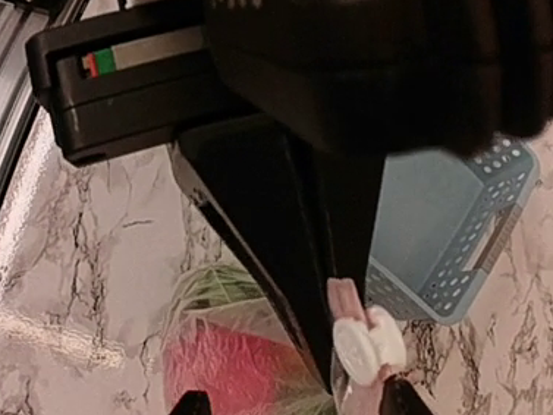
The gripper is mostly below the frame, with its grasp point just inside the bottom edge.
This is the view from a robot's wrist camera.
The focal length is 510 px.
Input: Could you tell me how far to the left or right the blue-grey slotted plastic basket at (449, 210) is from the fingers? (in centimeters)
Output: Estimate: 17.3 cm to the right.
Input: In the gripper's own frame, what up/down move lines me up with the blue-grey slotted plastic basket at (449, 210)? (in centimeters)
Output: Move 18.7 cm down.
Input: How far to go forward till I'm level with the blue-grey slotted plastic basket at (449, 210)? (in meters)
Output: I'd say 0.371 m.
